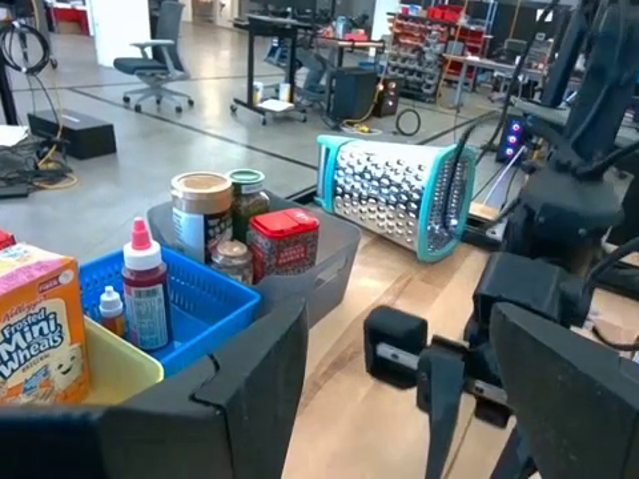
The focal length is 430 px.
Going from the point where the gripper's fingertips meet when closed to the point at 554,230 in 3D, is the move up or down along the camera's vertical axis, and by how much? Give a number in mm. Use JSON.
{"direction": "up", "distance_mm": 26}

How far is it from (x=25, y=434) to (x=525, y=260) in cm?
25.0

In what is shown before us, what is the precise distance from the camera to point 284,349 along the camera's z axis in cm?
8.5

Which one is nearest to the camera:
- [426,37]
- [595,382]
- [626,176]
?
[595,382]

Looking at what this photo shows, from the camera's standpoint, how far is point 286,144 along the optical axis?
11.998ft

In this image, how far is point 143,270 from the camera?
35.8cm

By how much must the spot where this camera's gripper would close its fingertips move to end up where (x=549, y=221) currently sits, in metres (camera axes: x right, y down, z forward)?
(0.127, -0.032, 0.156)

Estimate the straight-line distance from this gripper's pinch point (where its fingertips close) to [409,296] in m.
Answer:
0.406

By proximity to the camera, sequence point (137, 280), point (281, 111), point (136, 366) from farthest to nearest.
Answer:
1. point (281, 111)
2. point (137, 280)
3. point (136, 366)

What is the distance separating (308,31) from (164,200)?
7.412ft

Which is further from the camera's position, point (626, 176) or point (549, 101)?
point (549, 101)

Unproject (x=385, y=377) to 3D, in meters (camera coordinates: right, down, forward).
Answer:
(0.049, 0.102, 0.316)

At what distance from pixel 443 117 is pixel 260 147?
7.828 ft

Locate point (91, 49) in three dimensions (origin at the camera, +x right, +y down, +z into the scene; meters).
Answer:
(-2.795, -2.338, 5.591)

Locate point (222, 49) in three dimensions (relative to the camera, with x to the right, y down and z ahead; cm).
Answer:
(-121.2, -241.1, 562.3)

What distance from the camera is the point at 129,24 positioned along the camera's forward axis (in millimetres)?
4705

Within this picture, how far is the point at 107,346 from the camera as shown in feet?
1.061

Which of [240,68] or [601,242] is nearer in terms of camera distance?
[601,242]

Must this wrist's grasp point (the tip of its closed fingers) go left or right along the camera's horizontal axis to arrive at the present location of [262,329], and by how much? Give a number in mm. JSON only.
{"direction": "left", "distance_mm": 32}

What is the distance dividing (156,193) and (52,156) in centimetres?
83.1

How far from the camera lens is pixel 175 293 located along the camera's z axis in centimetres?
44.4

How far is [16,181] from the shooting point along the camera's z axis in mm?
2613

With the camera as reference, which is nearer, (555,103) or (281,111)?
(555,103)

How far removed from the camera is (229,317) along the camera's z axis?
14.07 inches

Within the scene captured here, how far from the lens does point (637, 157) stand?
73.1 centimetres

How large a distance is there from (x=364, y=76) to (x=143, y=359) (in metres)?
4.168

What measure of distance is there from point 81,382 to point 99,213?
2.258 m
